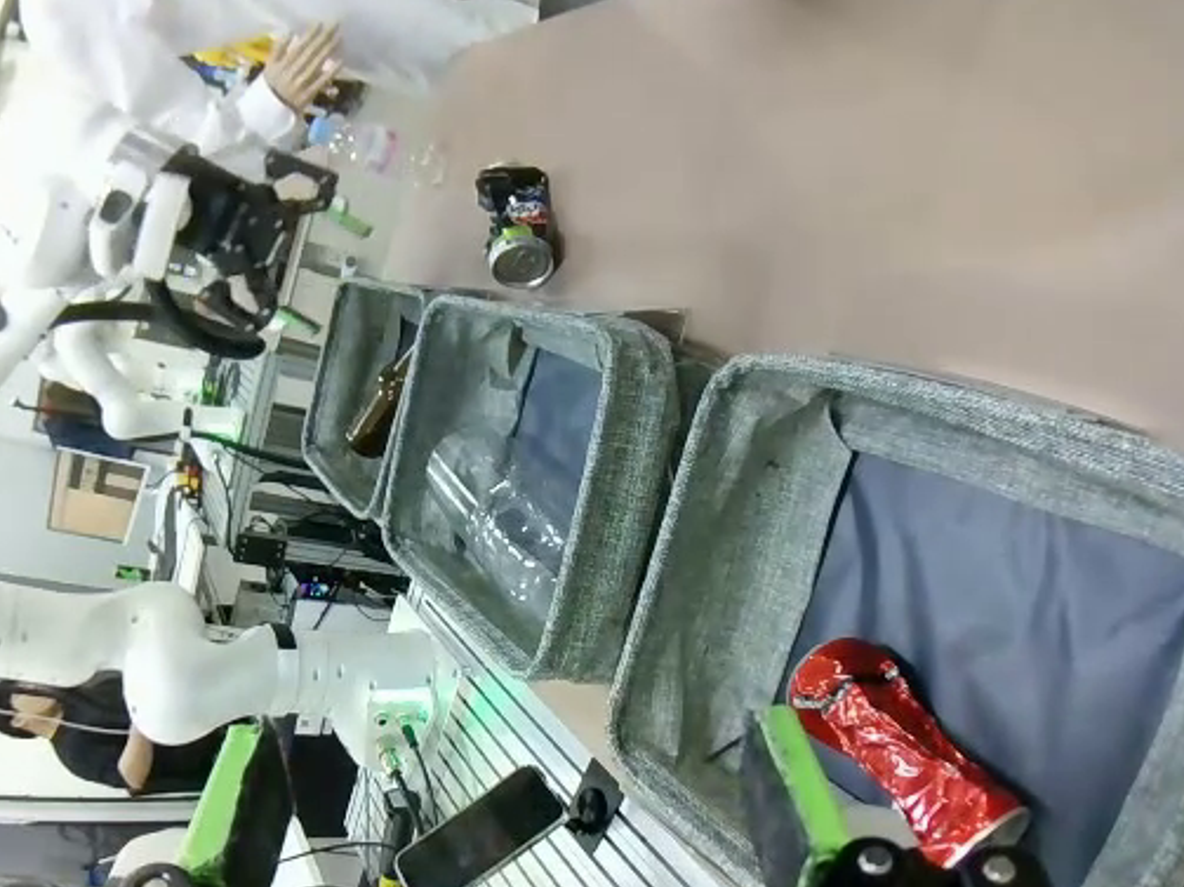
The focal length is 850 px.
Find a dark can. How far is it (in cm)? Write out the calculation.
Location: (523, 252)
Edges: (490, 230), (555, 220)
Size in the image = sqrt((555 - 490)**2 + (230 - 220)**2) = 66 px
True size ~ 5.8 cm
Distance = focal length * true size / size in the image = 850 * 5.8 / 66 = 74.7 cm
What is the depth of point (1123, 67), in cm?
28.3
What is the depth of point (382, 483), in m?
0.773
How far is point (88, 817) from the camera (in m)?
3.788
